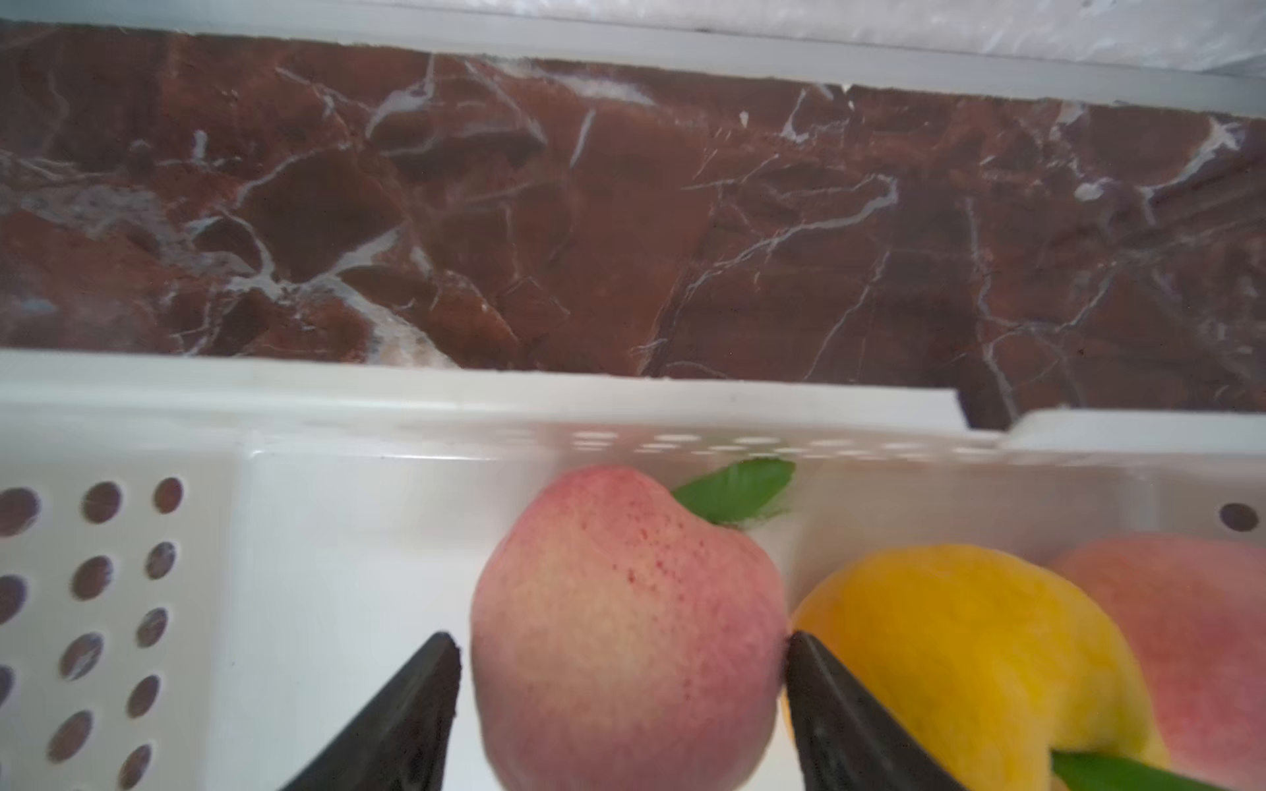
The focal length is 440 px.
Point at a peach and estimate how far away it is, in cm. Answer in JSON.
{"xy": [630, 608], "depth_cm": 7.7}
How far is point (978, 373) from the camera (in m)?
0.160
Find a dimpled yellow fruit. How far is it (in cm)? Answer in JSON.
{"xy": [978, 644], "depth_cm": 9.1}
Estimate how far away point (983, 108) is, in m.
0.174
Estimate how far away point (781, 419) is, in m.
0.069
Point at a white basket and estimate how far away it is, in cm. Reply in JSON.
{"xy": [358, 479], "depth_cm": 13.2}
